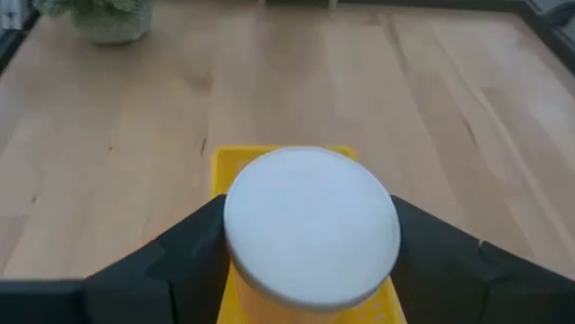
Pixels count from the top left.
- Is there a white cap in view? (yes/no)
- Yes
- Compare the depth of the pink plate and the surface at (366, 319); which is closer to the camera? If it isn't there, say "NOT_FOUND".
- NOT_FOUND
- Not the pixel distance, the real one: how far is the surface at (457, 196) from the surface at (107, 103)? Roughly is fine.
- About 36 cm
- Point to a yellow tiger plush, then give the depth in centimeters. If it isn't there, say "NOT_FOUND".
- NOT_FOUND
